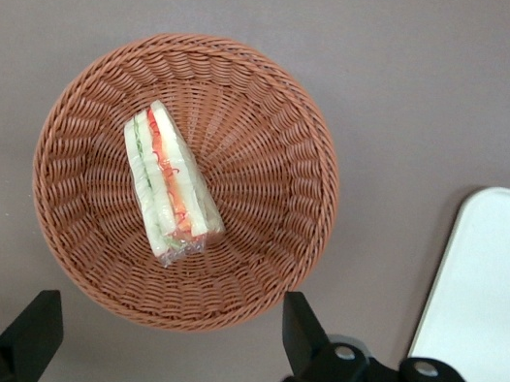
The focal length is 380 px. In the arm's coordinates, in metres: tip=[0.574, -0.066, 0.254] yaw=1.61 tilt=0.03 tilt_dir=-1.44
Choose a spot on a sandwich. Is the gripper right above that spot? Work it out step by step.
Sandwich: pixel (171, 187)
Spot straight below the gripper: (192, 215)
Error right in the picture ≈ -0.018 m
Error up in the picture ≈ 0.019 m
Picture right, in the arm's axes = (cos(yaw), sin(yaw)) = (cos(1.61), sin(1.61)) = (-0.039, 0.999)
Picture up, in the arm's axes = (-sin(yaw), cos(yaw)) = (-0.999, -0.039)
Move = error right × picture right + error up × picture up = -0.018 × (-0.039, 0.999) + 0.019 × (-0.999, -0.039) = (-0.018, -0.019) m
Goal = tip + move = (0.574, -0.066) + (-0.018, -0.019) = (0.556, -0.085) m
Distance to move = √((-0.018)² + (-0.019)²) = 0.026 m
Lined up (within 0.02 m)? 0.026 ≥ 0.02, so no
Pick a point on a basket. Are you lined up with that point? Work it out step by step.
Basket: pixel (298, 229)
Spot straight below the gripper: (192, 215)
Error right in the picture ≈ 0.102 m
Error up in the picture ≈ -0.039 m
Picture right, in the arm's axes = (cos(yaw), sin(yaw)) = (cos(1.61), sin(1.61)) = (-0.039, 0.999)
Picture up, in the arm's axes = (-sin(yaw), cos(yaw)) = (-0.999, -0.039)
Move = error right × picture right + error up × picture up = 0.102 × (-0.039, 0.999) + (-0.039) × (-0.999, -0.039) = (0.035, 0.103) m
Goal = tip + move = (0.574, -0.066) + (0.035, 0.103) = (0.609, 0.037) m
Distance to move = √(0.035² + 0.103²) = 0.109 m
Lined up (within 0.02 m)? 0.109 ≥ 0.02, so no
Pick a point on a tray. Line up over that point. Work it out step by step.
Tray: pixel (471, 307)
Spot straight below the gripper: (192, 215)
Error right in the picture ≈ 0.311 m
Error up in the picture ≈ -0.146 m
Picture right, in the arm's axes = (cos(yaw), sin(yaw)) = (cos(1.61), sin(1.61)) = (-0.039, 0.999)
Picture up, in the arm's axes = (-sin(yaw), cos(yaw)) = (-0.999, -0.039)
Move = error right × picture right + error up × picture up = 0.311 × (-0.039, 0.999) + (-0.146) × (-0.999, -0.039) = (0.134, 0.316) m
Goal = tip + move = (0.574, -0.066) + (0.134, 0.316) = (0.708, 0.250) m
Distance to move = √(0.134² + 0.316²) = 0.343 m
Lined up to begin with (within 0.02 m)? 0.343 ≥ 0.02, so no
